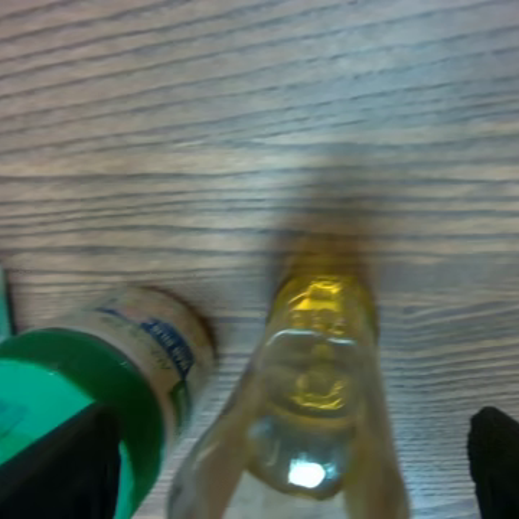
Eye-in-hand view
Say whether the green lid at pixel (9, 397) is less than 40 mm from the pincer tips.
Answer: no
